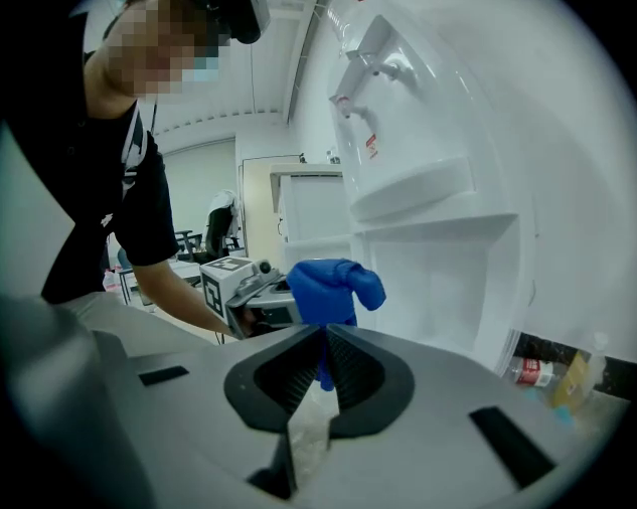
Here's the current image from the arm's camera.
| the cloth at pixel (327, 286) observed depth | 10 cm |
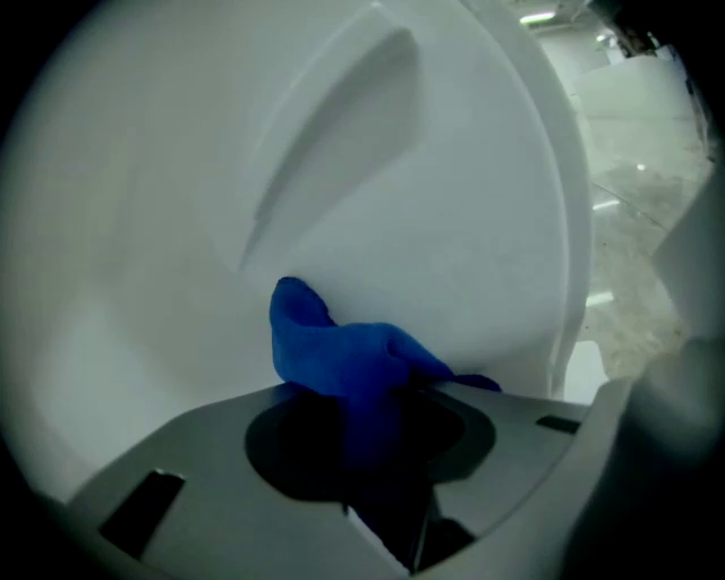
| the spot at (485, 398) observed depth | 5 cm |
